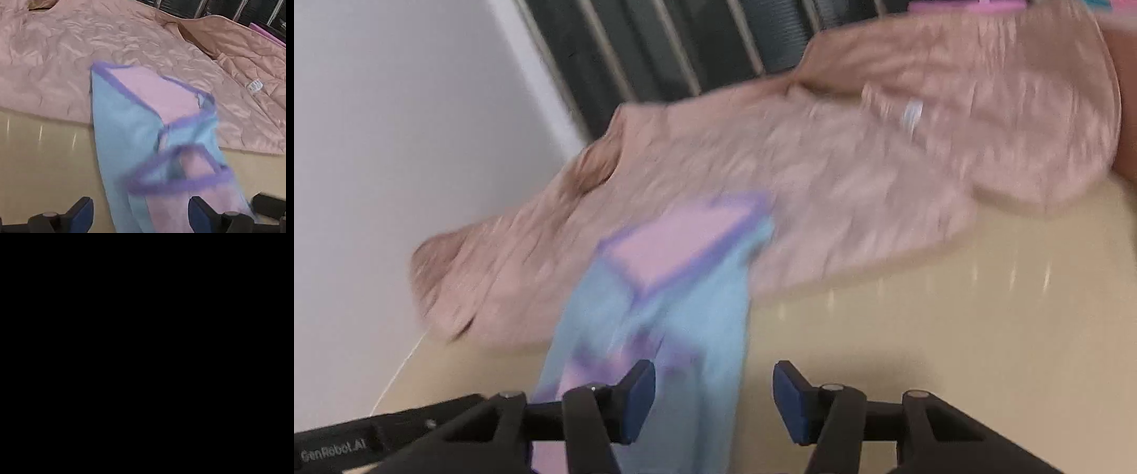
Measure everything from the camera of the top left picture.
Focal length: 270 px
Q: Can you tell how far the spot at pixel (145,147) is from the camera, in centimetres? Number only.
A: 27.0
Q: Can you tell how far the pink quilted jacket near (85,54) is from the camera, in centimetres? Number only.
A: 40.8
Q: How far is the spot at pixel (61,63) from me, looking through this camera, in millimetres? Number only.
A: 352
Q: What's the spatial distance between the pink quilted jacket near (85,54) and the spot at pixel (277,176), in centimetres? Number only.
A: 33.9
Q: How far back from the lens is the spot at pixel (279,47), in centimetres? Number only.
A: 61.8
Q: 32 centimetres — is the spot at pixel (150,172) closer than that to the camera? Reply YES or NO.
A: YES
